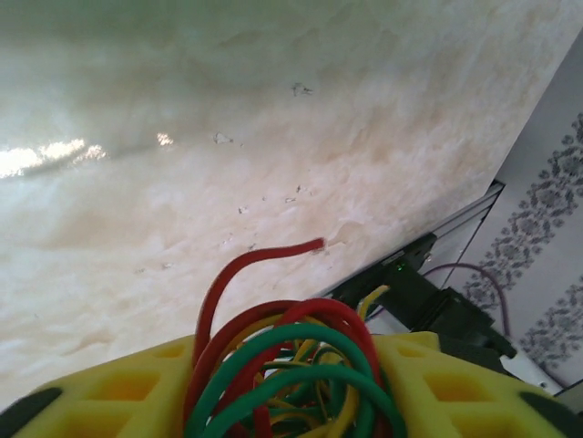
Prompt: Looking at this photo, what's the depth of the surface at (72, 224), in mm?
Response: About 155 millimeters

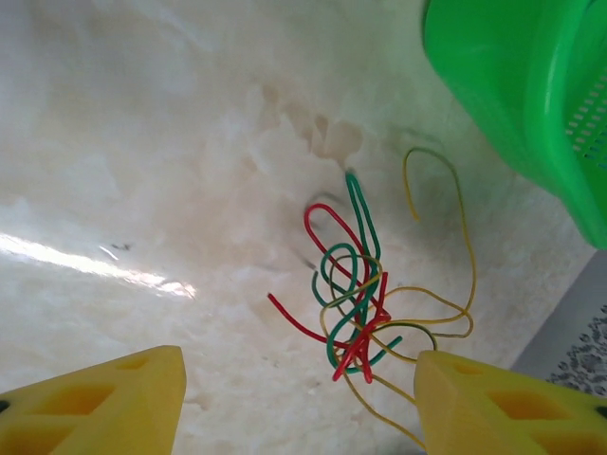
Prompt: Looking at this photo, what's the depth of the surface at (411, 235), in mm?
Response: About 298 millimeters

